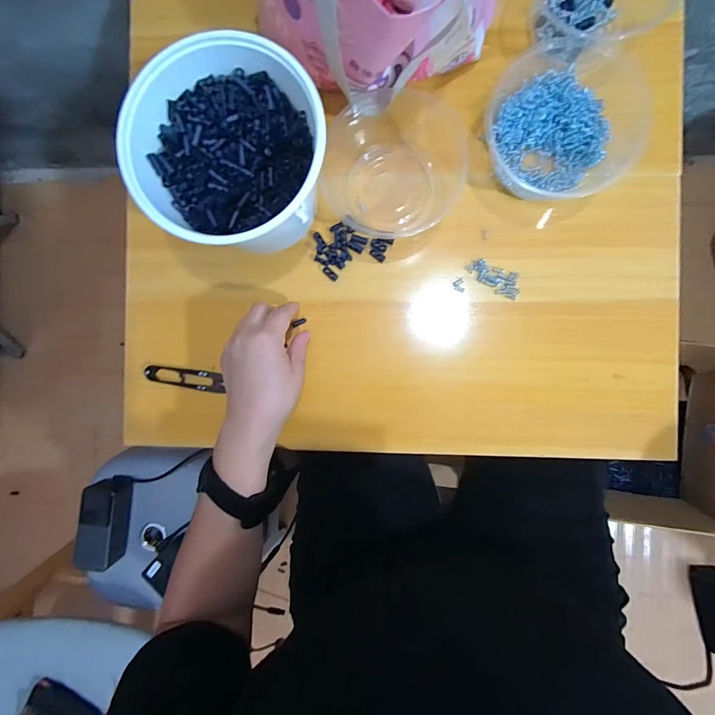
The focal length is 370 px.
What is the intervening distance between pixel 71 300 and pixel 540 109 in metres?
1.052

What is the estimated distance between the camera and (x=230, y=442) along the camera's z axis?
12.73 inches

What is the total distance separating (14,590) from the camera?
657mm

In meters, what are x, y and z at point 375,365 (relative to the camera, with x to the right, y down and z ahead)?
(0.023, 0.010, 0.472)

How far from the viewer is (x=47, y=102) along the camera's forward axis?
2.398 ft

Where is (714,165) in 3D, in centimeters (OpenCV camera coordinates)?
(77.5, -41.6, 81.2)

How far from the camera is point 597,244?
40.1 cm

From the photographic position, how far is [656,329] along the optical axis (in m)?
0.385

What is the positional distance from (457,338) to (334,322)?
0.510 ft

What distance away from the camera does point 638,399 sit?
1.275 ft

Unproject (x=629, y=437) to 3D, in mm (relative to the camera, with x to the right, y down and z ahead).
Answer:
(287, 85, 389)

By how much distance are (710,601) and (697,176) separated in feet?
2.987

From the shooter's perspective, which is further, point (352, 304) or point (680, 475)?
point (680, 475)

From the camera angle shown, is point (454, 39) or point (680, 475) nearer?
point (454, 39)

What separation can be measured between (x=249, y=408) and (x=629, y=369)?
39.0 cm

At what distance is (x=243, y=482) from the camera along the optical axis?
1.041ft

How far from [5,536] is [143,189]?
107.4cm

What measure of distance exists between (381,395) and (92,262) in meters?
0.885

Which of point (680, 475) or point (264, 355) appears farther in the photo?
point (680, 475)

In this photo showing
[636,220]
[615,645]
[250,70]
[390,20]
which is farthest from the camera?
[615,645]

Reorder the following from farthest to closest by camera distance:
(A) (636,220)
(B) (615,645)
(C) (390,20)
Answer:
(B) (615,645)
(A) (636,220)
(C) (390,20)

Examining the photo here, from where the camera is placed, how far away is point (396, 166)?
39.7cm

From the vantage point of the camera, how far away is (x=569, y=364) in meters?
0.423
